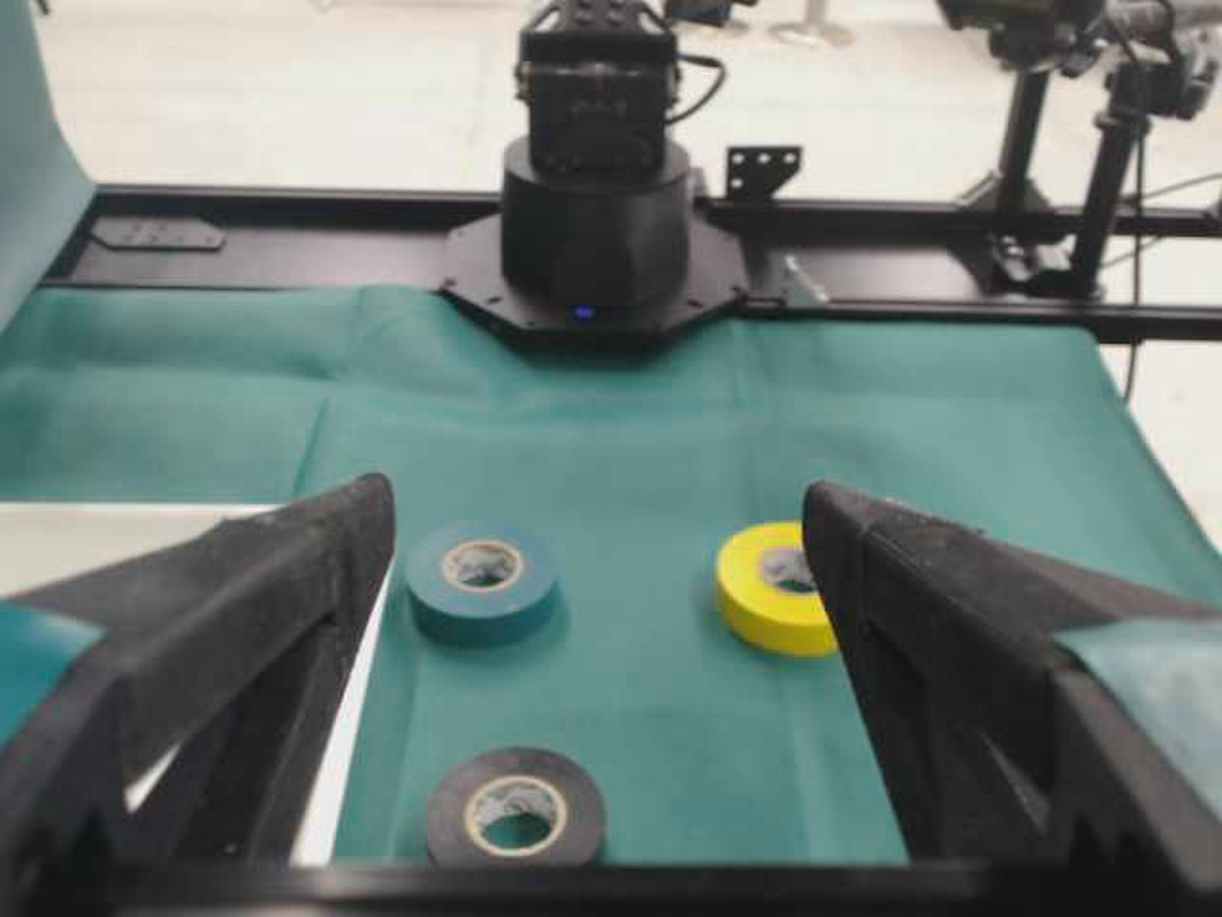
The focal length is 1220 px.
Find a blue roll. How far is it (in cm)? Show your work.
Location: (482, 577)
Opposite edges: (409, 583), (554, 583)
Apparent size = 554 − 409 = 145 px
Real size ≈ 6.7 cm
Depth = focal length × real size / apparent size = 1220 × 6.7 / 145 = 56.4 cm
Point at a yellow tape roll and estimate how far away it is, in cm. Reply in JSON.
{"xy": [770, 600], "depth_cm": 56.0}
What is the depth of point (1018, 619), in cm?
10.6
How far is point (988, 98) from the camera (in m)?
3.840
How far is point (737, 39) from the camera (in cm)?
434.4
